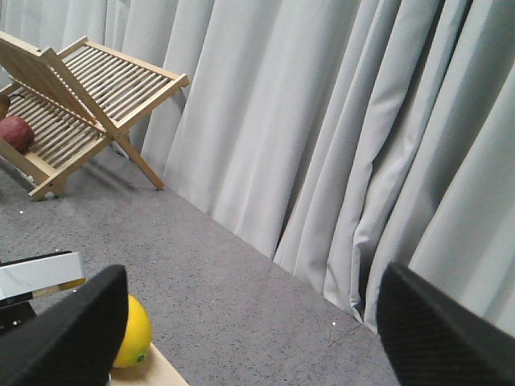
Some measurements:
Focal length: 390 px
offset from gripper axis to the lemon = 117 mm to the left; 208 mm down.
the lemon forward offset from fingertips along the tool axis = 211 mm.
